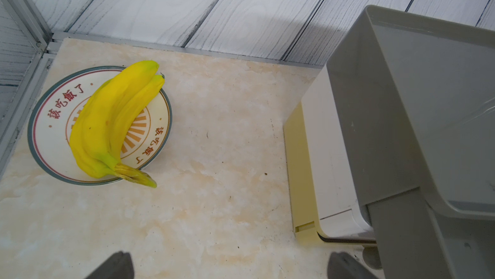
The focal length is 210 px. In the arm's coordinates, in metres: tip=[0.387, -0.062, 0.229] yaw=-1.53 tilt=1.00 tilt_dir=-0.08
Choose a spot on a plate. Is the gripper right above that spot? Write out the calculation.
Plate: at (56, 111)
Where the gripper would land: (195, 263)
Error right in the image ≈ -0.225 m
Error up in the image ≈ 0.194 m
Image right, in the arm's axes = (cos(yaw), sin(yaw)) = (cos(-1.53), sin(-1.53)) = (0.041, -0.999)
Image up, in the arm's axes = (-sin(yaw), cos(yaw)) = (0.999, 0.041)
Move = error right × image right + error up × image up = -0.225 × (0.041, -0.999) + 0.194 × (0.999, 0.041) = (0.185, 0.233) m
Goal = tip + move = (0.387, -0.062) + (0.185, 0.233) = (0.572, 0.171) m
Distance to move = √(0.185² + 0.233²) = 0.298 m
Lined up (within 0.02 m)? 0.298 ≥ 0.02, so no
